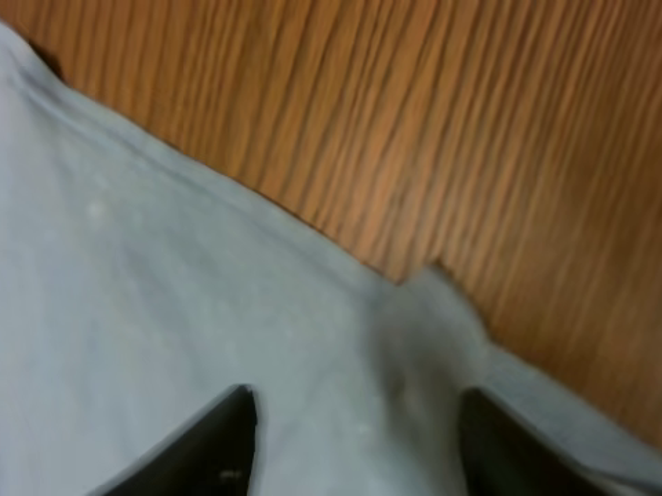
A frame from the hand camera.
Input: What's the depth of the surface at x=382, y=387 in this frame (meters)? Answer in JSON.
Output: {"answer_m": 0.153}
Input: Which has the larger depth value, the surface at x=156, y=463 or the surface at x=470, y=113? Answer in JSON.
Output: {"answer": "surface at x=470, y=113"}
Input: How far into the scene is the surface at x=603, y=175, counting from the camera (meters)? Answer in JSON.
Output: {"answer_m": 0.123}
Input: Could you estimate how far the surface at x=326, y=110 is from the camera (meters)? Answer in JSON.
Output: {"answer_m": 0.156}
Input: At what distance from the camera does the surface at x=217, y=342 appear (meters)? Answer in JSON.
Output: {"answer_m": 0.179}
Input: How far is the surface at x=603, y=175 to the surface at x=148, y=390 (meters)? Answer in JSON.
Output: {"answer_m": 0.190}
